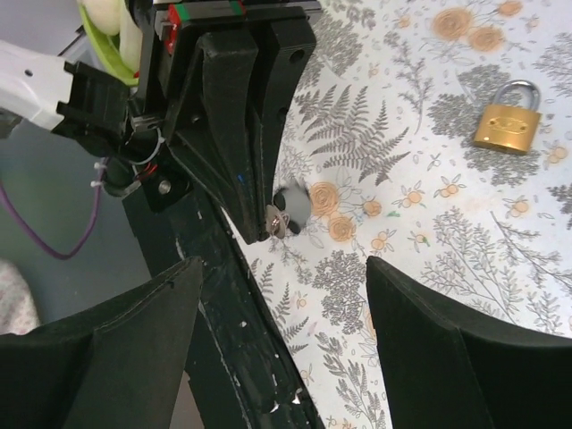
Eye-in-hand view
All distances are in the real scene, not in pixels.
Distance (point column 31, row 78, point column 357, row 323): 15.8 inches
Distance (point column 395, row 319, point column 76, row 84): 15.8 inches
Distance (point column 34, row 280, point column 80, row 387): 24.0 inches
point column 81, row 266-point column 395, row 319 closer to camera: Point column 395, row 319
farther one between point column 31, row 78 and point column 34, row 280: Point column 34, row 280
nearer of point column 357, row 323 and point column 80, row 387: Point column 80, row 387
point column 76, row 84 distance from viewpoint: 14.4 inches
